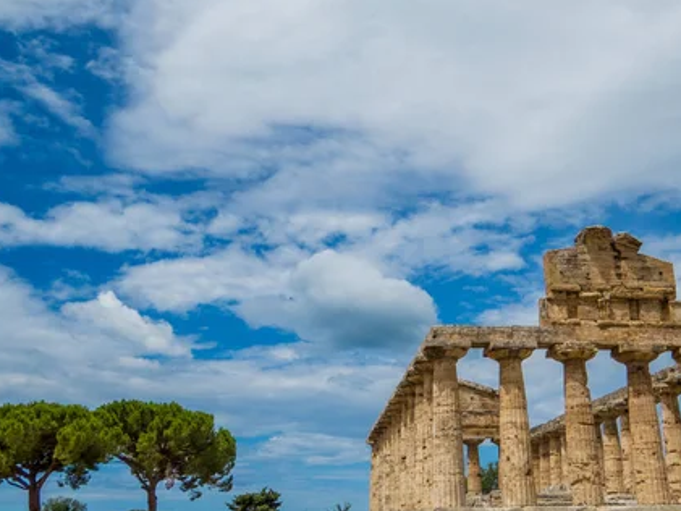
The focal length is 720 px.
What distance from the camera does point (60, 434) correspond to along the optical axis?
44.1 m

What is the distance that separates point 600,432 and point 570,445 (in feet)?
62.6

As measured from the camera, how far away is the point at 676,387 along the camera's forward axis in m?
34.4

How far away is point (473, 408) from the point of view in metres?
46.2

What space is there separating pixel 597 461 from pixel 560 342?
469cm

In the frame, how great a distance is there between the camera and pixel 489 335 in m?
27.1

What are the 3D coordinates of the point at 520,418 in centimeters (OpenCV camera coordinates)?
(676, 613, 2666)

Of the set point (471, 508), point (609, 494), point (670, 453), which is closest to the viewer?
point (471, 508)

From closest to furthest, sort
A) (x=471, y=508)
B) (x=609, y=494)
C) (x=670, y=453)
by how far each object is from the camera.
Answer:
1. (x=471, y=508)
2. (x=670, y=453)
3. (x=609, y=494)

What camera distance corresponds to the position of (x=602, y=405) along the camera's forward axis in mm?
39193

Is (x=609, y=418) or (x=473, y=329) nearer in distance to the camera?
(x=473, y=329)

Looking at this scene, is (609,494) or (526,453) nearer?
(526,453)

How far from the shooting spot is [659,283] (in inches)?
1112

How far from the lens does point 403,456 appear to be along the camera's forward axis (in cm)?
3764

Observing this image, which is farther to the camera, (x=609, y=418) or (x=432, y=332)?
(x=609, y=418)

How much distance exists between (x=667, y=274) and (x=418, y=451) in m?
12.8

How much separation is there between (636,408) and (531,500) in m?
6.14

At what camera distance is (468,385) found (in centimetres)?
4551

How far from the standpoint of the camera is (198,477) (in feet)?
173

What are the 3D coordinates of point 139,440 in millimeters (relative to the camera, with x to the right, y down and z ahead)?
(-13010, 12134, 48176)

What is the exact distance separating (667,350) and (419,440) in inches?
431

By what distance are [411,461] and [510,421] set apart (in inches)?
350

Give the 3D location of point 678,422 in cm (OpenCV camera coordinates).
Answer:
(1660, 824, 3418)
